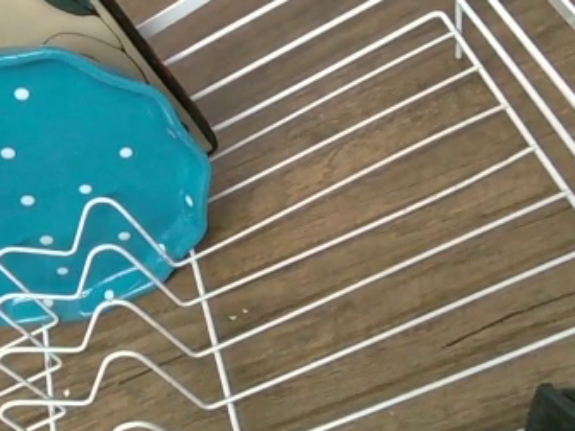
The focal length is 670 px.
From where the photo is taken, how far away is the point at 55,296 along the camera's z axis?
0.382m

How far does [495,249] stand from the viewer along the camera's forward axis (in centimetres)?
35.8

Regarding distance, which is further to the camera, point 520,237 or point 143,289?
point 143,289

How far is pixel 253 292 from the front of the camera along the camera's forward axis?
0.395m

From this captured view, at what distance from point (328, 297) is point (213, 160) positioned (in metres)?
0.134

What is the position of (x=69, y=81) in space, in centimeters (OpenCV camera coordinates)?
(-10.5, -6.5, 31.1)

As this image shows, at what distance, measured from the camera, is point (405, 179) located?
394 mm

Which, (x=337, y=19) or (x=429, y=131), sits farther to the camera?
(x=337, y=19)

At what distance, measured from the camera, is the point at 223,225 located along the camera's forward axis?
0.423 metres

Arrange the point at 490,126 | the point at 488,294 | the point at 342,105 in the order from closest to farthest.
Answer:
1. the point at 488,294
2. the point at 490,126
3. the point at 342,105

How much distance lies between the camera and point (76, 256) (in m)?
0.383

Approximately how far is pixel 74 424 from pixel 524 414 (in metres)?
0.250

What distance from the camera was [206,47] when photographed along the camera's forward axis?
504mm

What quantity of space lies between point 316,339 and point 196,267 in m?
0.088

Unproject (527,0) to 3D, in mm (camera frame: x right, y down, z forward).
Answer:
(144, -130, 418)

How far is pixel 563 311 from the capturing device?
1.094 feet

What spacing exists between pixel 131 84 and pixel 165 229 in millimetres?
103

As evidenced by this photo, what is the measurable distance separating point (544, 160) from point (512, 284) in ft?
0.228

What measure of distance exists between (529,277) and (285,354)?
5.13 inches

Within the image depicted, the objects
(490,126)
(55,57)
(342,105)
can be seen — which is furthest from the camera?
(342,105)

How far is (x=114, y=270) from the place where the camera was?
0.393 m

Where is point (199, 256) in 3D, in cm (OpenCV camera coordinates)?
(-5.4, 2.5, 41.2)
